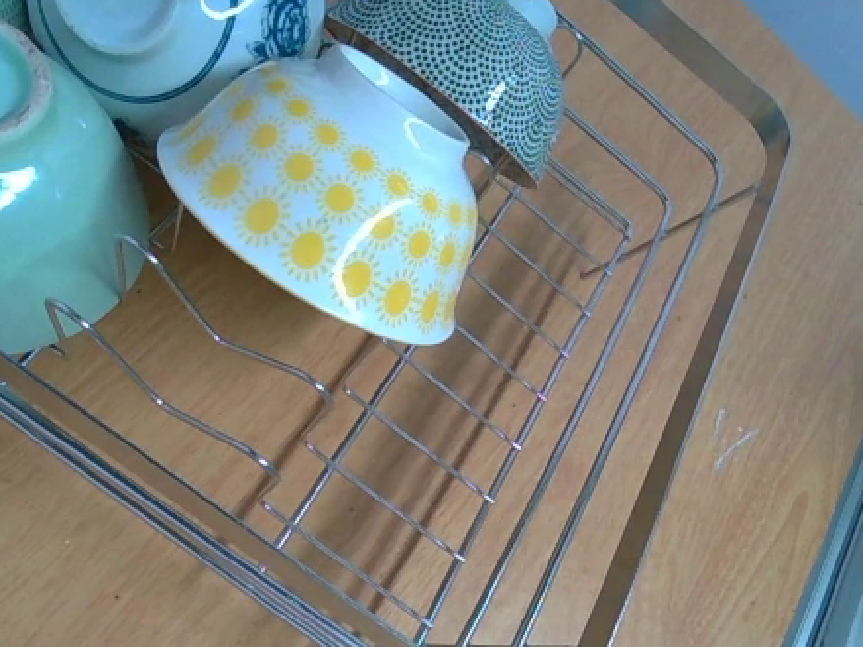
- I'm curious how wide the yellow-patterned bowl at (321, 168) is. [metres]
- Around 0.095 metres
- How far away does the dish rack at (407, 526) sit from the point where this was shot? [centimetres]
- Around 32.7 centimetres
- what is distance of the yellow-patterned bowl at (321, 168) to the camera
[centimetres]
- Around 22.2 centimetres
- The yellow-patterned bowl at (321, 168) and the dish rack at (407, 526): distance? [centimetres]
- Around 16.0 centimetres
